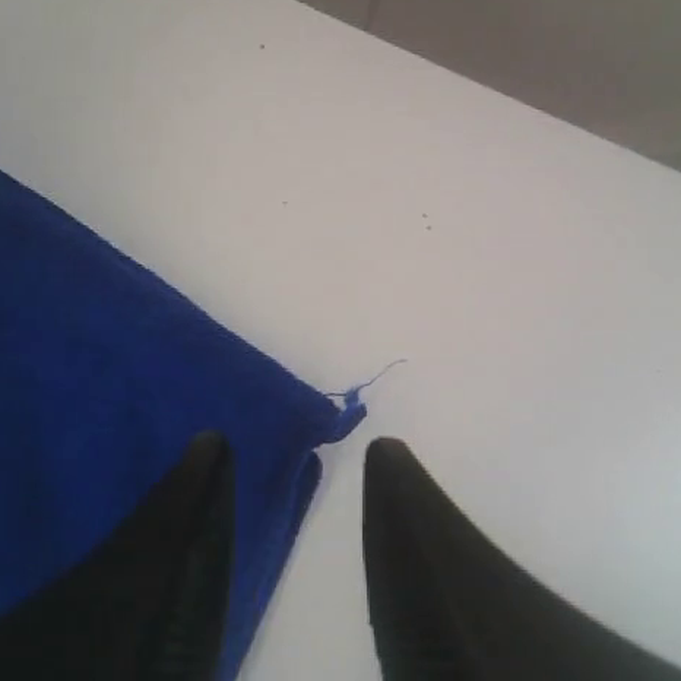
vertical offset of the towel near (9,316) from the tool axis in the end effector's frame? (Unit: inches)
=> down: 1.2 inches
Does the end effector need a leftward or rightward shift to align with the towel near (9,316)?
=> left
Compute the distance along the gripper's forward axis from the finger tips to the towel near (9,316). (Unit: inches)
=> 6.0 inches
